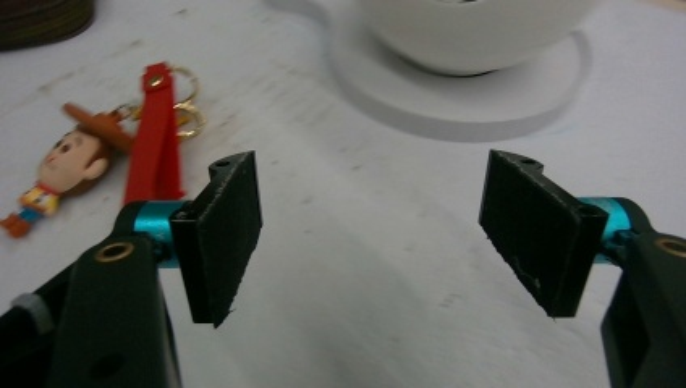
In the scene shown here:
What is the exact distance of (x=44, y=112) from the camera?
22.1 centimetres

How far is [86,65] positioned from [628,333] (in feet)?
1.063

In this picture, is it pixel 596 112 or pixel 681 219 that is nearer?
pixel 681 219

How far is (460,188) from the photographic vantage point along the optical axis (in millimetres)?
175

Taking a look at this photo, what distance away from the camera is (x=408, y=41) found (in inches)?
7.10

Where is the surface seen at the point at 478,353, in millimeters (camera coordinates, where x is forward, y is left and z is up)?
(130, -51, -59)

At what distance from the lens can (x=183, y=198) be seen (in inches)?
6.99

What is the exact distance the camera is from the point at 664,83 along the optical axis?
218 millimetres

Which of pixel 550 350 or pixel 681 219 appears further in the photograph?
pixel 681 219

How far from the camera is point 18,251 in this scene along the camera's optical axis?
0.163 meters

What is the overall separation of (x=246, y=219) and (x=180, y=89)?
0.558 ft

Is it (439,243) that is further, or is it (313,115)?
(313,115)

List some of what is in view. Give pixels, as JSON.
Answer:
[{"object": "keychain", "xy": [159, 134]}]

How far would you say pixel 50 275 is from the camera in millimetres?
155

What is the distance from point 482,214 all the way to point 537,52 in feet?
0.364

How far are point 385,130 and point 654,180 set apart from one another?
0.137 m

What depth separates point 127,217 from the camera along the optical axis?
0.273 feet

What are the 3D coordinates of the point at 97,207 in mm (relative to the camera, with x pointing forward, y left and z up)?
(176, 123, -7)
